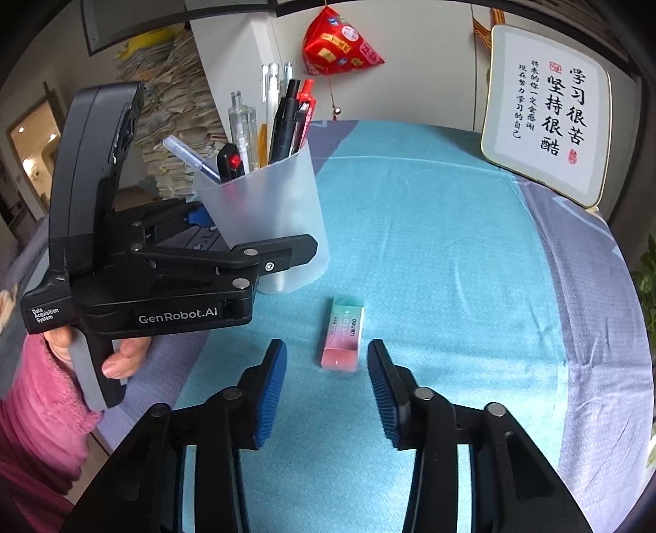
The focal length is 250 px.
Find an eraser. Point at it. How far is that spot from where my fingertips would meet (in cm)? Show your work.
Where the fingertips would meet: at (328, 349), depth ≈ 12.9 cm
Eraser: at (342, 332), depth ≈ 14.2 cm
Ahead = object depth − fingertip depth = 14.2 − 12.9 = 1.3 cm
Right of the fingertips ≈ 0.8 cm
Down from the fingertips ≈ -0.6 cm
Total distance = √(ahead² + right² + down²) = √(1.3² + 0.8² + (-0.6)²) = 1.6 cm
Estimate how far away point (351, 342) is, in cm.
13.7
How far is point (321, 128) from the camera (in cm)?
40.5
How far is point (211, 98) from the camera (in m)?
0.672
